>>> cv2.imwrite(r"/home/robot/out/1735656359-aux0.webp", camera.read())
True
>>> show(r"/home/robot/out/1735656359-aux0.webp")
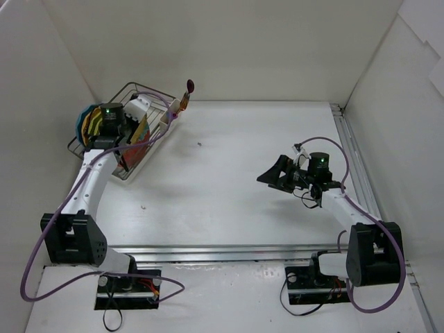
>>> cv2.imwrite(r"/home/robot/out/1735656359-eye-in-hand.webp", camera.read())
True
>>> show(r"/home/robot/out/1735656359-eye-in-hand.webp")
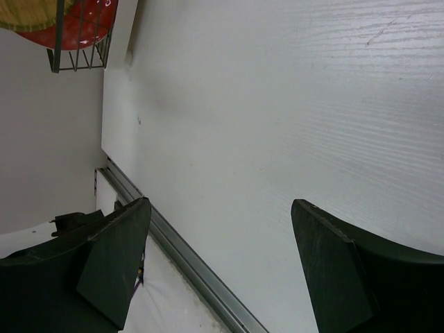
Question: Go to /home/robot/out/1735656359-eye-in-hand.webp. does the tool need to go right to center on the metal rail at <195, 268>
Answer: Nope

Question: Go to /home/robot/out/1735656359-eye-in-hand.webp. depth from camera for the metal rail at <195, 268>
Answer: I'd say 16.2 inches.

